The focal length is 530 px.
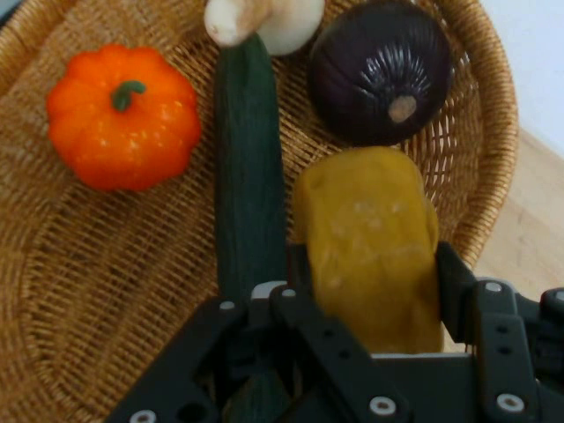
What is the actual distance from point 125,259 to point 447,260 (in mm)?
208

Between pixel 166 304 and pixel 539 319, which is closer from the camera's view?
pixel 539 319

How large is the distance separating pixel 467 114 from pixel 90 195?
227 mm

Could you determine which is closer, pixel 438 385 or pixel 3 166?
pixel 438 385

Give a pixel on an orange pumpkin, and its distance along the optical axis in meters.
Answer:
(124,115), 0.273 meters

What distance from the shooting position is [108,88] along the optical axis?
274mm

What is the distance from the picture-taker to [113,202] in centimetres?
32.7

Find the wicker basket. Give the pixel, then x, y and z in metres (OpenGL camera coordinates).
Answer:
(79, 291), at (-0.119, -0.047, -0.315)

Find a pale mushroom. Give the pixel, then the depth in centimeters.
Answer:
(263,20), 30.3 centimeters

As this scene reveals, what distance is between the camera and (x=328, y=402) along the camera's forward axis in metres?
0.103

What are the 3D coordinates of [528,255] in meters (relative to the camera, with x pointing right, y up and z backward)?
(0.154, -0.028, -0.338)

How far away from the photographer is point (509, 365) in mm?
105

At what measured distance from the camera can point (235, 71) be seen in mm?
299

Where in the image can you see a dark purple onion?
(380, 70)

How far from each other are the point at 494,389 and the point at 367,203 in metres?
0.090

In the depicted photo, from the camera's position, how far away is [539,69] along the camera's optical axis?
0.374 metres

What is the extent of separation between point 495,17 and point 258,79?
19.7 cm

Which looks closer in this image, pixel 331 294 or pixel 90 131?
pixel 331 294

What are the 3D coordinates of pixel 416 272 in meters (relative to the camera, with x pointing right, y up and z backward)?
(0.043, -0.020, -0.172)

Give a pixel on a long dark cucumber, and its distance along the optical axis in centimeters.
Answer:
(249, 176), 27.4 centimeters

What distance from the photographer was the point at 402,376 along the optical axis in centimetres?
11.3

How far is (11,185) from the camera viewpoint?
0.309 meters

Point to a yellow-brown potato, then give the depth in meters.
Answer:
(369, 242), 0.174 meters
